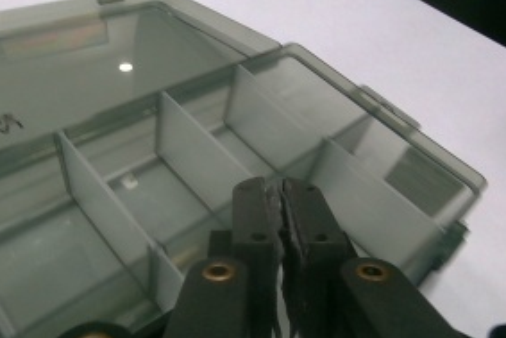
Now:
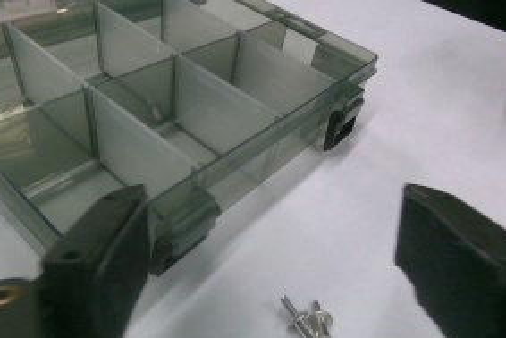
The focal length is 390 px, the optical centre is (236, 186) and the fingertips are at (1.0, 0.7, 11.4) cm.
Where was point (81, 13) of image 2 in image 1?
[142, 97]
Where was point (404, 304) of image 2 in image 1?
out of view
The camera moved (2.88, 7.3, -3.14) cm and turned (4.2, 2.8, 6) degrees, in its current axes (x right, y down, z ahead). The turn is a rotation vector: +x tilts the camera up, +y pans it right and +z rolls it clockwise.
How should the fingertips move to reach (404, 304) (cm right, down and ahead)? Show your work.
Match in image 1: out of view, so can't triangulate
Depth ≈ 15.9 cm
Right of the camera = (x - centre x) · depth / focal length = (404 - 236) · 15.9 / 390 = 6.8 cm
Down from the camera = (y - centre y) · depth / focal length = (304 - 186) · 15.9 / 390 = 4.8 cm
Offset = (right, down, depth) - fingertips = (6.8, 4.8, 15.9) - (1.0, 0.7, 11.4) = (5.8, 4.1, 4.5) cm
Would the fingertips close on that exact spot? no
